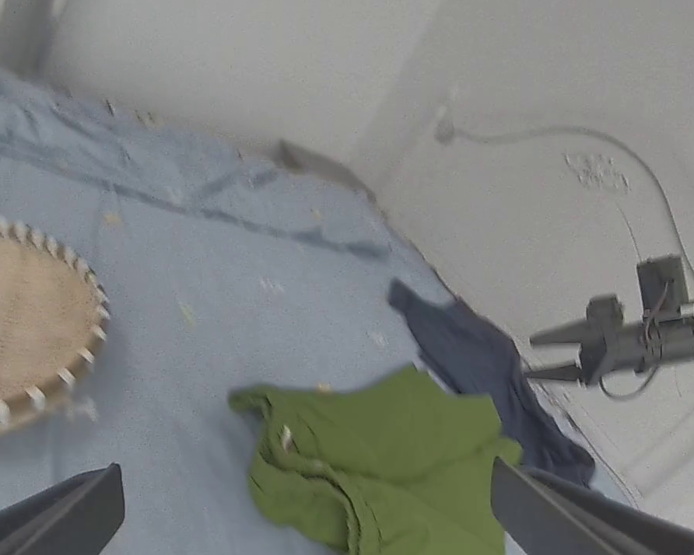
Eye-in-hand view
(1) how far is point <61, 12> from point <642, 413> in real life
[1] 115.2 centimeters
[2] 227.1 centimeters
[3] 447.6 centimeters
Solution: 2
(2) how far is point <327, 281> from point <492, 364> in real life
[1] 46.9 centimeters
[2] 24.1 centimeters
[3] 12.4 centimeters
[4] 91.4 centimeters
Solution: 1
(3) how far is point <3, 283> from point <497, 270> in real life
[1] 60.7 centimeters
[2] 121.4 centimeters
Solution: 2
